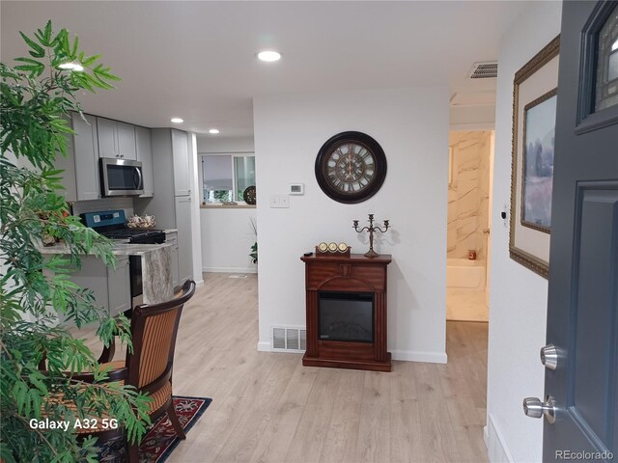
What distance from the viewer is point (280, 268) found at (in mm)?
3793

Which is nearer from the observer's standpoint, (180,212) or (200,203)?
(180,212)

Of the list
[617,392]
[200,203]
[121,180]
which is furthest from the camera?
[200,203]

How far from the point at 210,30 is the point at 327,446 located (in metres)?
2.30

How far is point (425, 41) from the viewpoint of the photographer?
91.7 inches

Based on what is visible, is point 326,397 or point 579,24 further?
point 326,397

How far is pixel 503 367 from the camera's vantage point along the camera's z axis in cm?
213

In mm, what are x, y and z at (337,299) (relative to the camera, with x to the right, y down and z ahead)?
(230, 550, 3469)

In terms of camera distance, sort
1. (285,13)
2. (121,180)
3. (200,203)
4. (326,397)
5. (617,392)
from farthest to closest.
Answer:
(200,203)
(121,180)
(326,397)
(285,13)
(617,392)

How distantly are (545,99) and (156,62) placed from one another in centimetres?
217

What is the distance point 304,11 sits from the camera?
190 cm

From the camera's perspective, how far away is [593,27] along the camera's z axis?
2.69 ft

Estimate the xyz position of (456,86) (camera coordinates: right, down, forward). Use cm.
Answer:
(116, -115, 339)

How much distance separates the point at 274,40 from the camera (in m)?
2.27

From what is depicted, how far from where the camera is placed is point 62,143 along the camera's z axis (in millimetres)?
1088

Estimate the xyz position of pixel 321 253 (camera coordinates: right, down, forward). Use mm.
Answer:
(98, 177, 3498)

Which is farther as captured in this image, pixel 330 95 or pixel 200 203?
pixel 200 203

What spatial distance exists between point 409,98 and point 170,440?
115 inches

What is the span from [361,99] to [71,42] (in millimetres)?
2065

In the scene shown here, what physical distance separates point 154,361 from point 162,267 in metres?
2.12

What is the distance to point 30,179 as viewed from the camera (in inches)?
43.0

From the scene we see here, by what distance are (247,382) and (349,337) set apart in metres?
0.87

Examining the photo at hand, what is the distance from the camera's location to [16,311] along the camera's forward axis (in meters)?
1.10
